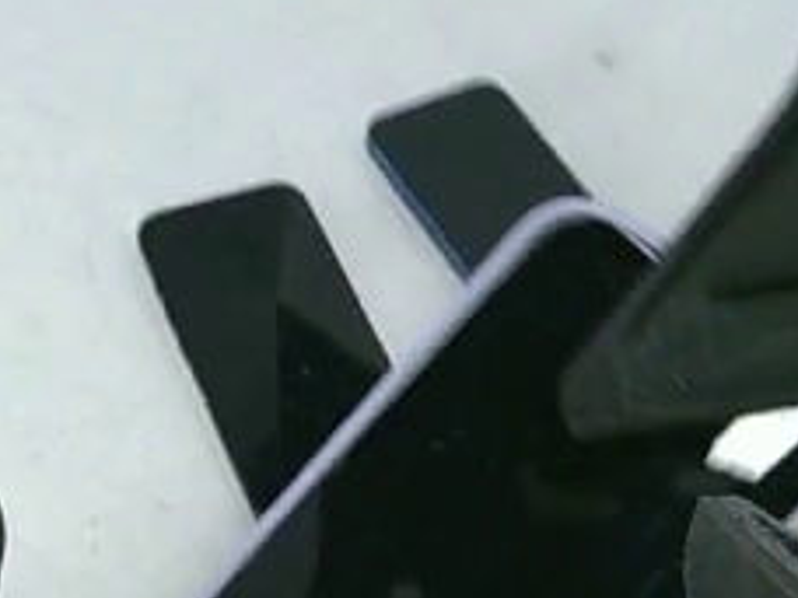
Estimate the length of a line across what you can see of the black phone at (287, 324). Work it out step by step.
True size: about 7.3 cm
Opposite edges: (190, 370), (355, 293)
Size in pixels = sqrt((355 - 190)^2 + (370 - 293)^2) = 182 px
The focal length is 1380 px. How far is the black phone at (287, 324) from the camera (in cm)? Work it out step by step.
Distance = focal length * true size / size in pixels = 1380 * 7.3 / 182 = 55.4 cm
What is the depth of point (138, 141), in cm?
58.1
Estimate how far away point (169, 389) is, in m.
0.51
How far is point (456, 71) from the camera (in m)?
0.63
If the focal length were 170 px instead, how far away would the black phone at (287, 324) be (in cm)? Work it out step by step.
Distance = focal length * true size / size in pixels = 170 * 7.3 / 182 = 6.8 cm
